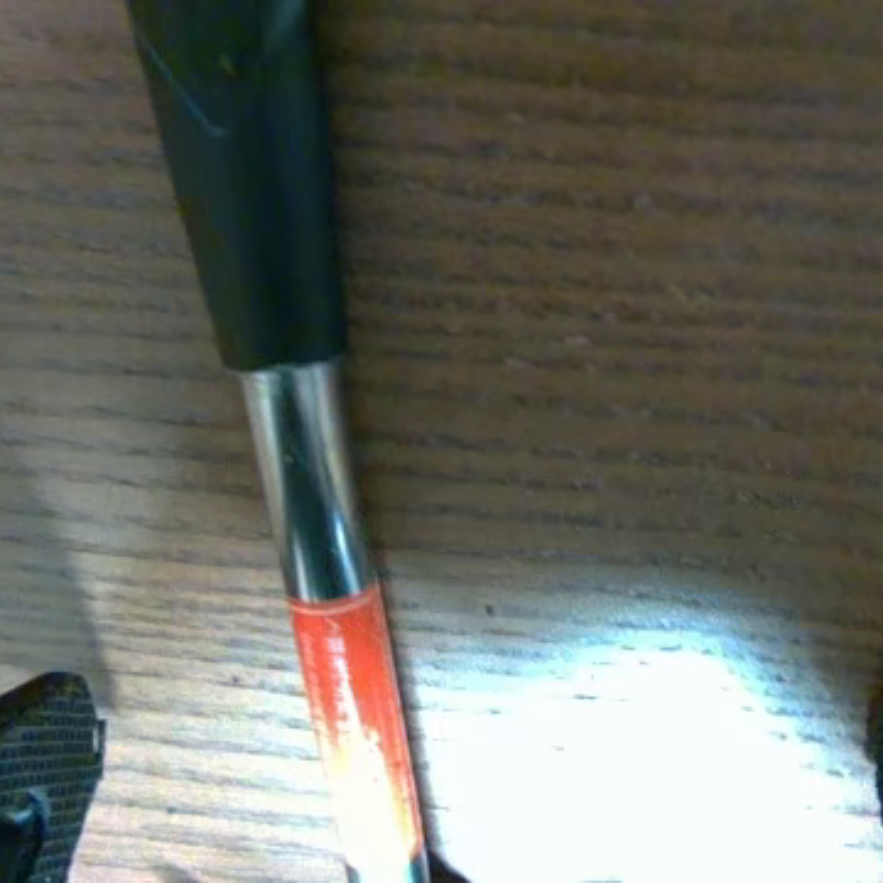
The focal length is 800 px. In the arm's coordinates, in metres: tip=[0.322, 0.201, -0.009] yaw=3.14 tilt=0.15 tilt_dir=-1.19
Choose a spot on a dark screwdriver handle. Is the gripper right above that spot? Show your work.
Dark screwdriver handle: at (226, 52)
Where the gripper would land: (485, 704)
Error right in the image: about -0.021 m
Error up in the image: about 0.072 m
Image right, in the arm's axes = (cos(yaw), sin(yaw)) = (cos(3.14), sin(3.14)) = (-1.000, 0.002)
Image up, in the arm's axes = (-sin(yaw), cos(yaw)) = (-0.002, -1.000)
Move = error right * image right + error up * image up = -0.021 * (-1.000, 0.002) + 0.072 * (-0.002, -1.000) = (0.021, -0.072) m
Goal = tip + move = (0.322, 0.201) + (0.021, -0.072) = (0.343, 0.129) m
Length of the move = sqrt(0.021^2 + (-0.072)^2) = 0.075 m
Lined up (within 0.02 m)? 0.075 >= 0.02, so no
